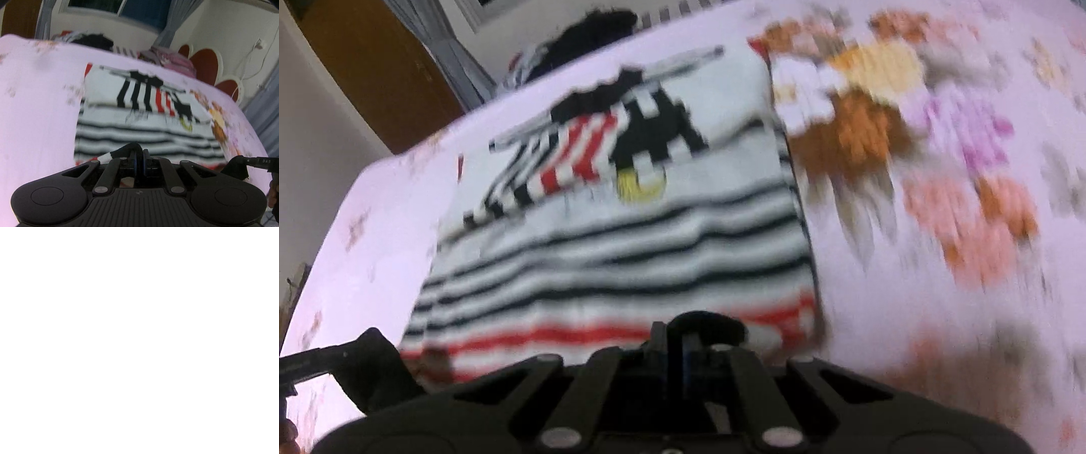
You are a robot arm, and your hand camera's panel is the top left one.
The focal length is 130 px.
1. Which is closer: the surface at (181,49), the surface at (146,165)?
the surface at (146,165)
2. How far is it from the surface at (227,135) over to the striped sweater at (139,127)?
18 inches
3. Now determine: the surface at (72,109) or the pink bedsheet at (38,111), which is farther from the camera?
the surface at (72,109)
4. Distance from camera: which is greater, the striped sweater at (139,127) or the headboard at (206,64)?
the headboard
5. By what amount is the surface at (143,16) deeper than the surface at (227,135)?
40 inches
6. What distance separates the surface at (68,150) from the camera?
8 inches
7. Find out if the surface at (85,158) is farther than 4 inches from the camera
(yes/no)
yes
8. Any idea how far the headboard at (206,64) is from the pink bedsheet at (38,111)?
68 inches
